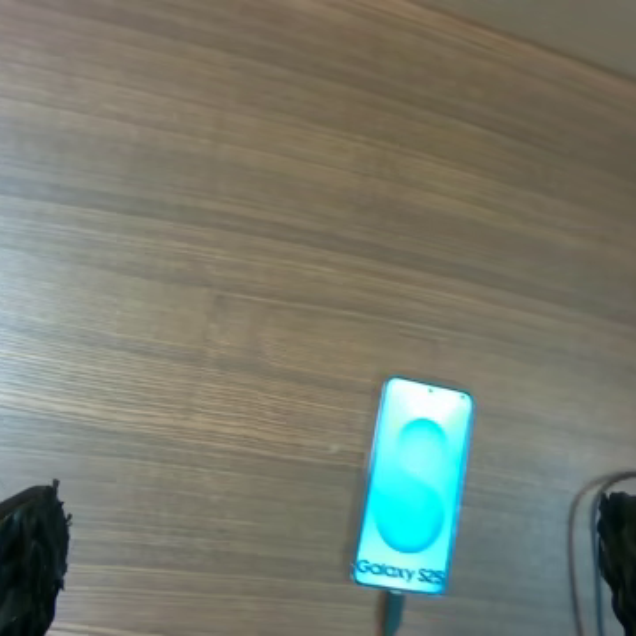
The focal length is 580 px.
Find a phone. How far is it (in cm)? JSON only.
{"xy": [419, 451], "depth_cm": 41.6}
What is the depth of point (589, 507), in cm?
45.3
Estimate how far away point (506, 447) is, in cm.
44.3
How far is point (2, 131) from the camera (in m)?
0.39
